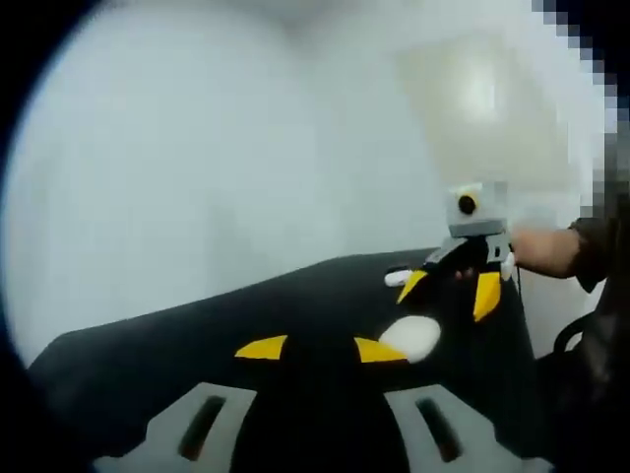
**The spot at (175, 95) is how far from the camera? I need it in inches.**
17.8

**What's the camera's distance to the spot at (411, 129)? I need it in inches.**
26.6

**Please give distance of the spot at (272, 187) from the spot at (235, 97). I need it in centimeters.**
42.1

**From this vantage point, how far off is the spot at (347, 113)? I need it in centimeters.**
83.8

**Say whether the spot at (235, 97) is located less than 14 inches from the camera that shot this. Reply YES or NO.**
NO

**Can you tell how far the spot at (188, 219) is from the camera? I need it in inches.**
20.5

